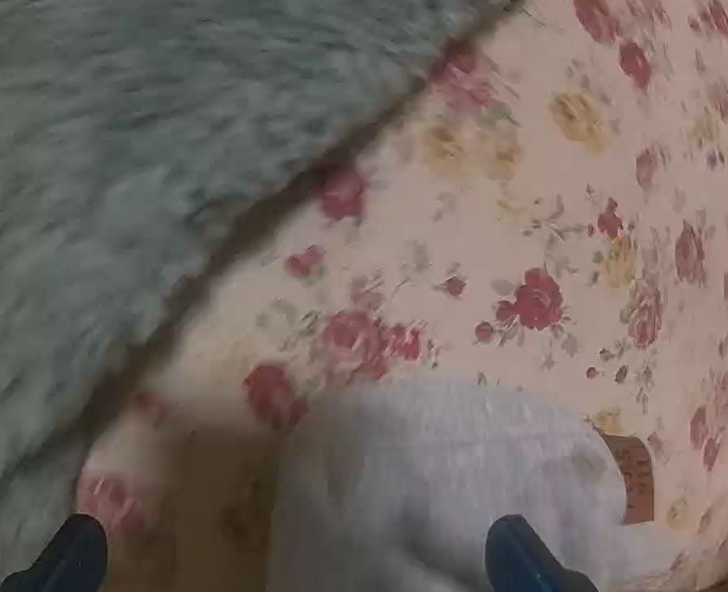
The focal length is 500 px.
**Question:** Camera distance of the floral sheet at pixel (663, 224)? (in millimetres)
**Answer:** 215

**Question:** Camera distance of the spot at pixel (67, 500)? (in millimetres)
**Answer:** 144

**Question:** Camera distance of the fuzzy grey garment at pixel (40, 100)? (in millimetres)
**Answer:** 108

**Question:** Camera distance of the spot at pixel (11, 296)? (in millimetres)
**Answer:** 107

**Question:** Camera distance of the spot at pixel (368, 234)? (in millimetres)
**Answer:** 183

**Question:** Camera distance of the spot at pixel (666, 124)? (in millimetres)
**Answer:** 203

